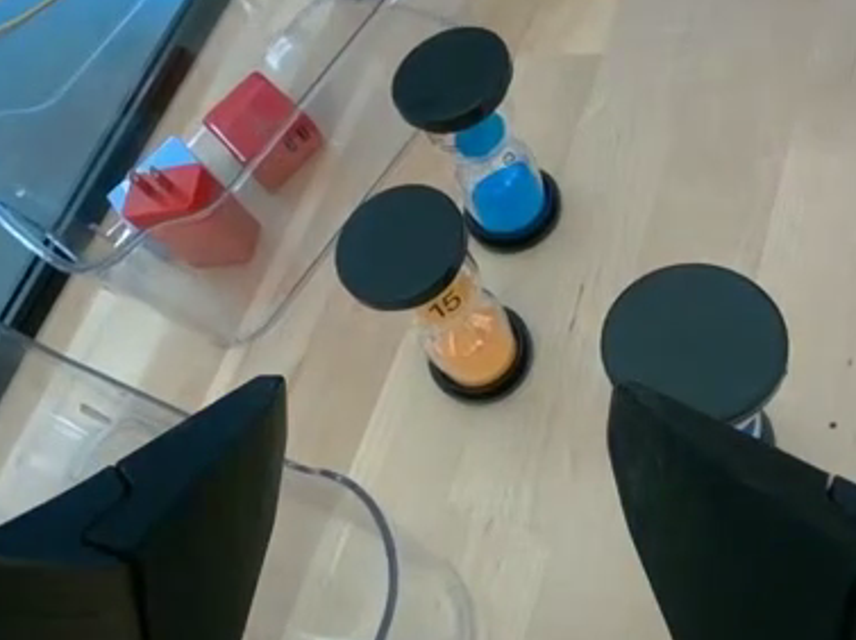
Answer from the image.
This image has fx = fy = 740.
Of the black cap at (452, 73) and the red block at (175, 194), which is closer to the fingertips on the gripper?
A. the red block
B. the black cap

B

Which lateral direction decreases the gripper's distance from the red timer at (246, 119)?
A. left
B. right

A

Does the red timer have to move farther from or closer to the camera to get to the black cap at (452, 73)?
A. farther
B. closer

B

